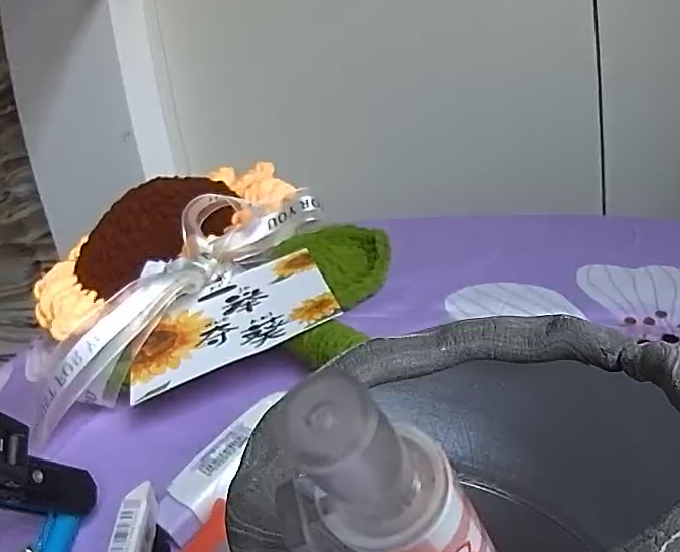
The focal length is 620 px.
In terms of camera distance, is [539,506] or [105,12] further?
[105,12]

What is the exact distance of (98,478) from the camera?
0.878 feet

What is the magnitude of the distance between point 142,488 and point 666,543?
19.3 centimetres

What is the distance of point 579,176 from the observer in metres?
0.626

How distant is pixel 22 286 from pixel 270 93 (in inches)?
27.60

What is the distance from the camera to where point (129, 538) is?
18.6cm

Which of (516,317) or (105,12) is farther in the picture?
(105,12)

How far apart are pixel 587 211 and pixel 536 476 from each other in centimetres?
59.5

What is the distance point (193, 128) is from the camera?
0.798m

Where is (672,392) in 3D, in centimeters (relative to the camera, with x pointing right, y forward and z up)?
(4.7, 7.8, -1.5)

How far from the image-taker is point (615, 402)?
0.288 ft

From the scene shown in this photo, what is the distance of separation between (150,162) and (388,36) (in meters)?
0.337

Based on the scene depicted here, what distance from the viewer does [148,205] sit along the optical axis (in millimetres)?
417

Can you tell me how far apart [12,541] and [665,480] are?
273 millimetres

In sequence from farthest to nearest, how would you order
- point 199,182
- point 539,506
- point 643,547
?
point 199,182 > point 539,506 > point 643,547

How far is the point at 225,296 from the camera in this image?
1.114ft

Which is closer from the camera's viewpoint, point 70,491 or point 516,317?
point 516,317

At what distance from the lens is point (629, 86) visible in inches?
22.30

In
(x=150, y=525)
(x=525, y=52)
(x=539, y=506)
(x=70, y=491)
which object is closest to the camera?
(x=539, y=506)

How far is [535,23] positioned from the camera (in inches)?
22.85

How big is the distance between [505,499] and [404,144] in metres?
0.623

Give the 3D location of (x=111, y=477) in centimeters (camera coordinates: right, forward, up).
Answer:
(-11.0, 26.6, -8.4)

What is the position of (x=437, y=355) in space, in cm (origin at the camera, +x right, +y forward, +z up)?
(1.7, 10.4, -1.4)
